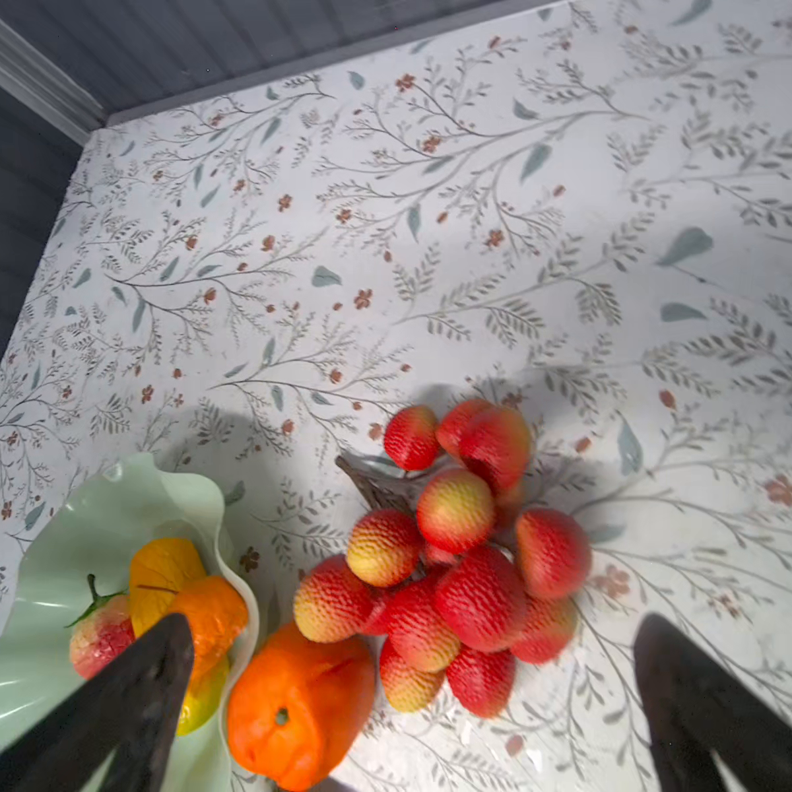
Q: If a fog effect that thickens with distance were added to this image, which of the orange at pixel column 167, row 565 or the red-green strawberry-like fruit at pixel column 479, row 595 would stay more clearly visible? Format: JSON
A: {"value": "the red-green strawberry-like fruit"}
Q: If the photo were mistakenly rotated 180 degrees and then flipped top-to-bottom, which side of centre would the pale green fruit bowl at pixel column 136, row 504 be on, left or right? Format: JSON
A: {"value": "right"}
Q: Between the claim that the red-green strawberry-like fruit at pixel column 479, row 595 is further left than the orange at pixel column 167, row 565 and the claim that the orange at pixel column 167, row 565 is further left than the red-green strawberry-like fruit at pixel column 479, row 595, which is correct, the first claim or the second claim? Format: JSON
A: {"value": "the second claim"}
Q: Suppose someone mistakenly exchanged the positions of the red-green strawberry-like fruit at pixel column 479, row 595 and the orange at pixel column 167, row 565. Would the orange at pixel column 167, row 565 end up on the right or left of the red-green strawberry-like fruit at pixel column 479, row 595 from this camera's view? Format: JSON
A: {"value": "right"}
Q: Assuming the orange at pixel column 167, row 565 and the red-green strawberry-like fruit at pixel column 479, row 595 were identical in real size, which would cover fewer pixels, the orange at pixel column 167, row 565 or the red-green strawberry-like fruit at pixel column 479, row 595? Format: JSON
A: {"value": "the orange"}
